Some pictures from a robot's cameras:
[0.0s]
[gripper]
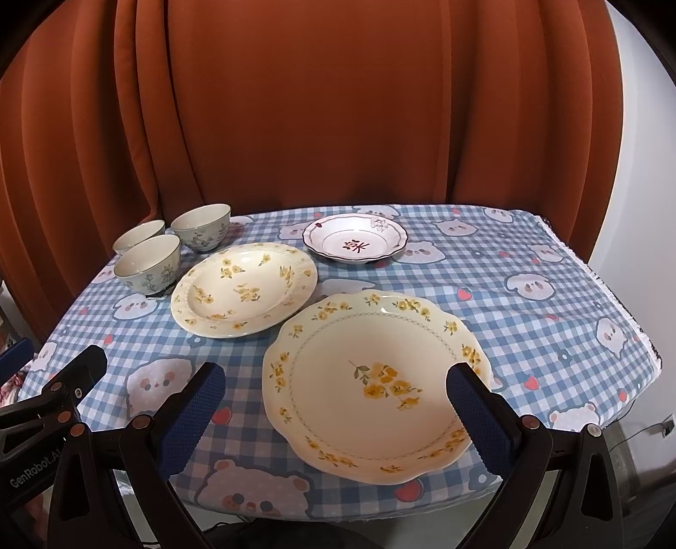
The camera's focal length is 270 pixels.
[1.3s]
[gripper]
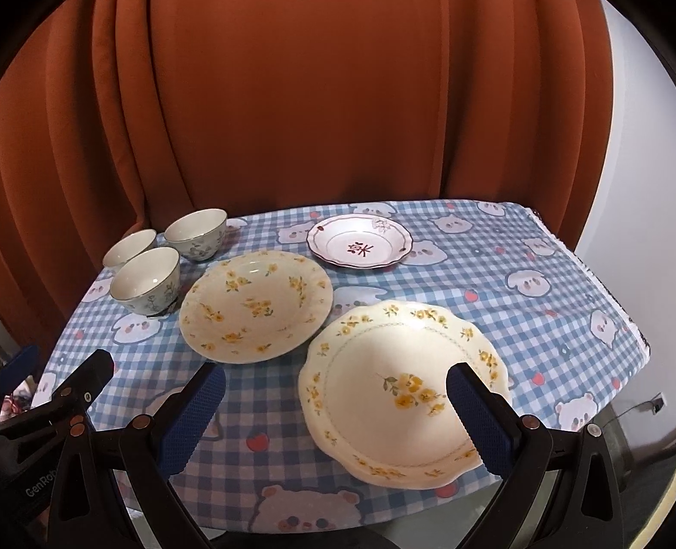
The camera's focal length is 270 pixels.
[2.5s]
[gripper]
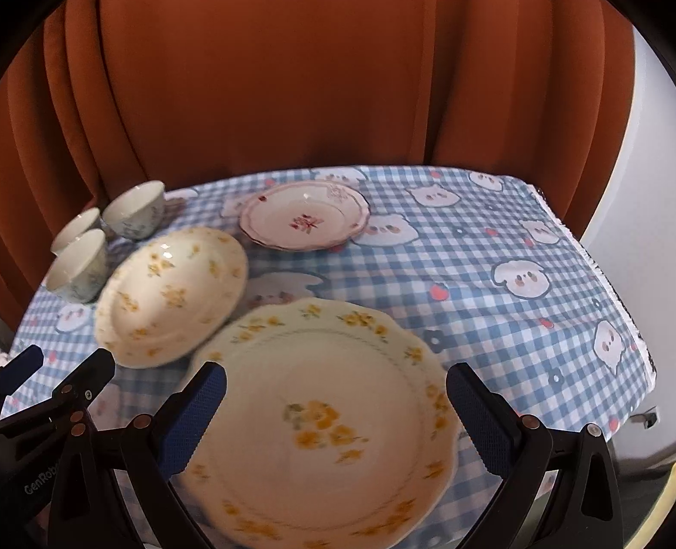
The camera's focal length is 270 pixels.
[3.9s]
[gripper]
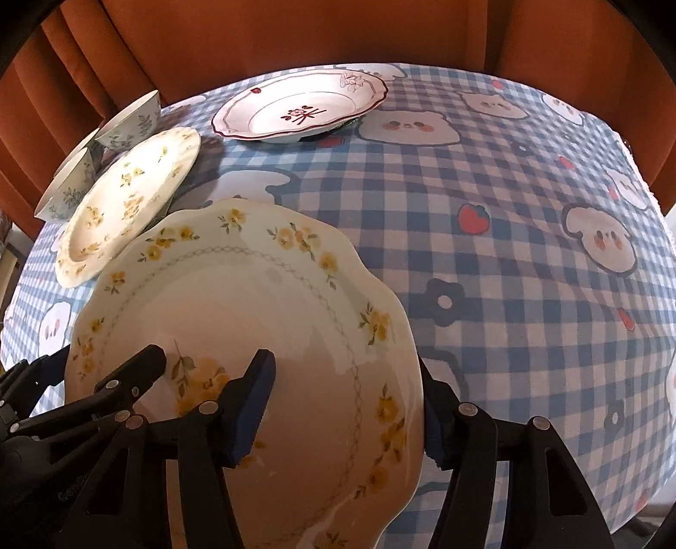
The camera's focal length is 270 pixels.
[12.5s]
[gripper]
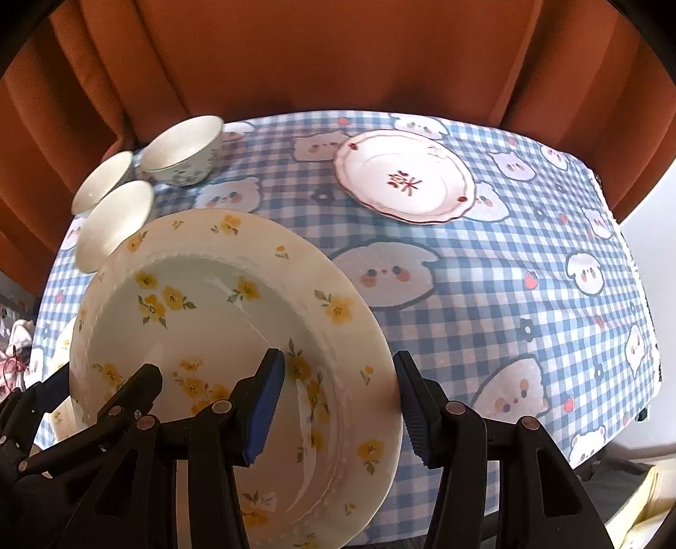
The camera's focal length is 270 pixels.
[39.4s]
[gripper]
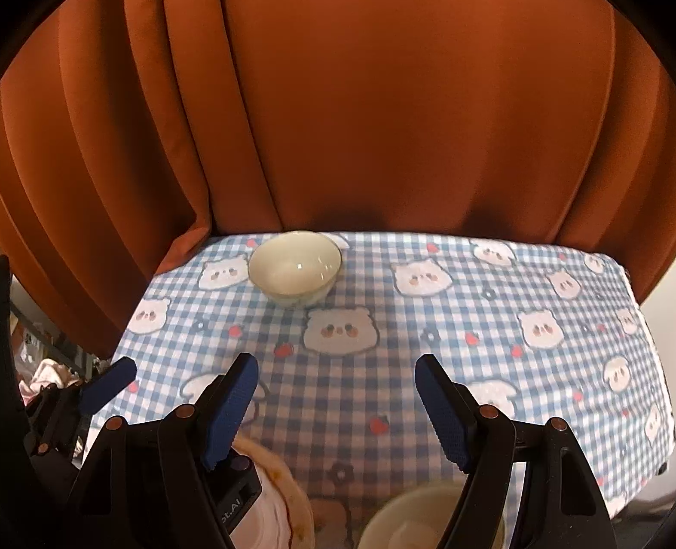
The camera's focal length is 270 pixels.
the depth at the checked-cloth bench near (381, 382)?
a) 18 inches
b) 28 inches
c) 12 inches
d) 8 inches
c
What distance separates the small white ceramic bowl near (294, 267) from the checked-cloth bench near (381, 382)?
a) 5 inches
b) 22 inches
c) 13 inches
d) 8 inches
d
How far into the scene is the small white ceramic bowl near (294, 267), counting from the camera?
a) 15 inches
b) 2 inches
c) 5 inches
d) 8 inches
a
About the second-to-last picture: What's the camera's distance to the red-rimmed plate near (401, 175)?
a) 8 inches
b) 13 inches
b
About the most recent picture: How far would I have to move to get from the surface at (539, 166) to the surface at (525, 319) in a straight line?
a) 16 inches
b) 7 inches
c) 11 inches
c
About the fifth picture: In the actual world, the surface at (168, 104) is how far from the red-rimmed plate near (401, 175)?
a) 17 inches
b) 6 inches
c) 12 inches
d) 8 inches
a
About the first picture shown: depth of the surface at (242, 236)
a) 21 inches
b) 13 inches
a
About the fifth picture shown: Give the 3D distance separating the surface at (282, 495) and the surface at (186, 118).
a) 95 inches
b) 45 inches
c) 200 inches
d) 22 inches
d
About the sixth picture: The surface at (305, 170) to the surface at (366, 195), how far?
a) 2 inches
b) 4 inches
b
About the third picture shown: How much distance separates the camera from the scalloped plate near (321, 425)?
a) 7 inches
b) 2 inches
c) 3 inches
a
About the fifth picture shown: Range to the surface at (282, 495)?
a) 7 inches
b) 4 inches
b
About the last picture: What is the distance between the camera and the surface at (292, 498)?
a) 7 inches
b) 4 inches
a
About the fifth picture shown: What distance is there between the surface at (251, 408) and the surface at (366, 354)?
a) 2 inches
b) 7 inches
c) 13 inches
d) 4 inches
a
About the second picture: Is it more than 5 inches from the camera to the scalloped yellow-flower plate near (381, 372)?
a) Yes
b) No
a
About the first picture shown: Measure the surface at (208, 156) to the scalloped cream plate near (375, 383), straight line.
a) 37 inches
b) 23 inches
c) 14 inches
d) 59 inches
b
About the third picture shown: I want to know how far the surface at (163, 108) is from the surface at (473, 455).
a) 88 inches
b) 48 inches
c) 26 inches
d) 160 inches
c
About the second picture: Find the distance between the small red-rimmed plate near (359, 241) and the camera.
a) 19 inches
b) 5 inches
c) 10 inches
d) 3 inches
a
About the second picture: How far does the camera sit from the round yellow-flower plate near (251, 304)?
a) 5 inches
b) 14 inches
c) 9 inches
b
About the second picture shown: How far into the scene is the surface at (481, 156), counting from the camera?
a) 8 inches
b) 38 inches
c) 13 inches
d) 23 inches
d
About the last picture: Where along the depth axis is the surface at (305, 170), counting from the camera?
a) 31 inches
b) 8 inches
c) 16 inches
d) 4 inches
c
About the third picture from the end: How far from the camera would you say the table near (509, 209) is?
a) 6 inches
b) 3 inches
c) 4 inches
a
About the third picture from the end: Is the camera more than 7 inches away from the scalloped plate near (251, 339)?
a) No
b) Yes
a
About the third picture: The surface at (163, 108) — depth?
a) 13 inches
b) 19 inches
a
